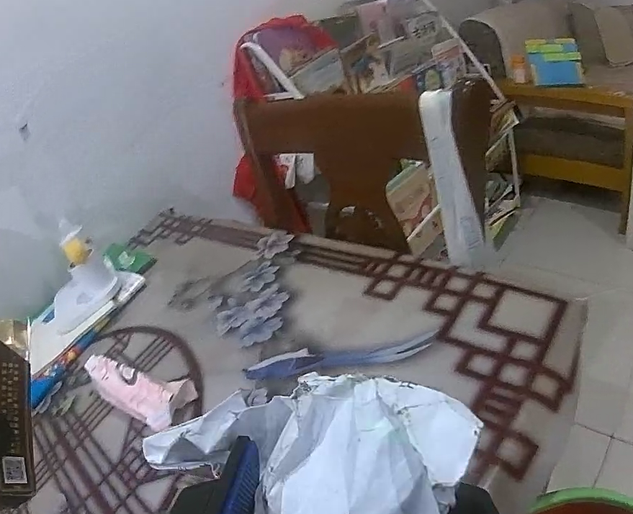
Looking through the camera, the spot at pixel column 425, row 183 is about 1251 millimeters away.
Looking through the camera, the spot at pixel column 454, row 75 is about 1497 millimeters away.
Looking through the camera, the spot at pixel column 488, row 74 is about 1628 millimeters away.
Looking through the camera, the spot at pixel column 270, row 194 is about 750 millimeters away.
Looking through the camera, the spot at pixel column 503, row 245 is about 1678 millimeters away.
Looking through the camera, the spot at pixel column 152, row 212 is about 1013 millimeters away.
